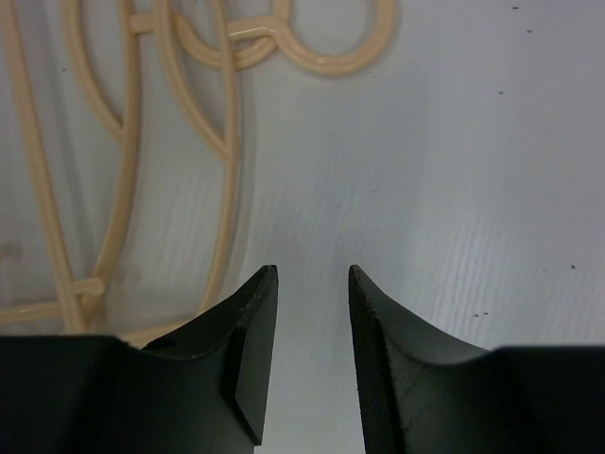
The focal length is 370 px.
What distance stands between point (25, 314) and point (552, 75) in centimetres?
32.6

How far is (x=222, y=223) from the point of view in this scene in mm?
206

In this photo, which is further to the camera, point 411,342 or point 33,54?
point 33,54

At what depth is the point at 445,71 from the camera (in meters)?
0.20

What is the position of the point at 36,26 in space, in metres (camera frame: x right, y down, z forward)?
(-0.154, -0.115, 0.208)

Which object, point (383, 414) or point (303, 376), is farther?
point (303, 376)

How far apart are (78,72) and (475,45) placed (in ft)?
0.72

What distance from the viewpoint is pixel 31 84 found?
210 millimetres

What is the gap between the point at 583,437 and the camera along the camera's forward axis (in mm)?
29

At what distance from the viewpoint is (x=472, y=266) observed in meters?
0.20

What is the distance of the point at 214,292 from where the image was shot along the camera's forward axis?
0.21 m

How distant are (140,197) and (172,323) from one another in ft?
0.24

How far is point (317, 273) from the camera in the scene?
207mm

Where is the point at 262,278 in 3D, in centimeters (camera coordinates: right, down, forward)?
(-1.6, 1.8, 12.8)

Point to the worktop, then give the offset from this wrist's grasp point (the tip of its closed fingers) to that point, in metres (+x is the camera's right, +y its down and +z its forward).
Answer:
(454, 170), offset (0.079, -0.050, 0.052)

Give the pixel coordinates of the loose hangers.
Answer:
[230, 161]

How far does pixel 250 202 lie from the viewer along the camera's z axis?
0.21m

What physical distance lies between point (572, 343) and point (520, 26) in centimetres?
17.6
